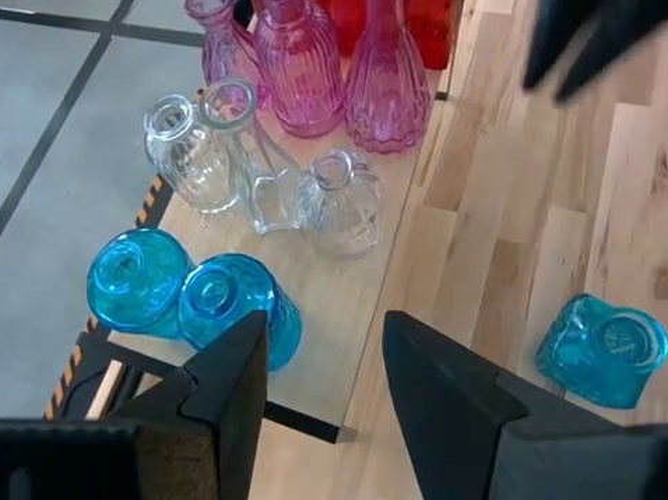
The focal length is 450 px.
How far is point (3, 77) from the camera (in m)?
2.06
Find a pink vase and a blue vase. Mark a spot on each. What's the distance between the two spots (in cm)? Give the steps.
Pink vase: at (295, 39), depth ~ 31.3 cm
Blue vase: at (603, 351), depth ~ 32.1 cm
Gap across the image ~ 31.0 cm
Depth gap = 32.1 - 31.3 = 0.8 cm
Distance = sqrt(gap across the image**2 + depth gap**2) = sqrt(31.0**2 + 0.8**2) = 31.0 cm
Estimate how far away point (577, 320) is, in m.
0.34
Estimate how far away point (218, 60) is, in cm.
34.6
